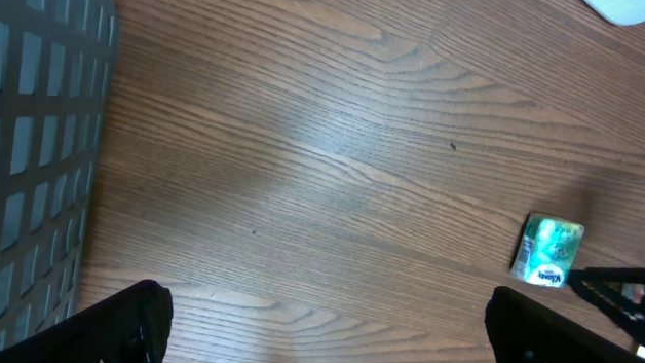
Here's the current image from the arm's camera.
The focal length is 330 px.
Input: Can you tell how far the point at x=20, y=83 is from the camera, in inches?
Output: Maybe 5.6 in.
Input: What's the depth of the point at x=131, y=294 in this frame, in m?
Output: 0.082 m or so.
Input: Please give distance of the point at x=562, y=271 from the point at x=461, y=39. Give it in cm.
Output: Best guess: 27.1 cm.
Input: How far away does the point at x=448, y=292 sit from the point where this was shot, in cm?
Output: Looks like 37.6 cm.
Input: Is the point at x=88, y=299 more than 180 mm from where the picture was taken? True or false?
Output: true
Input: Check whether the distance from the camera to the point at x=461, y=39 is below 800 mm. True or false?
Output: true
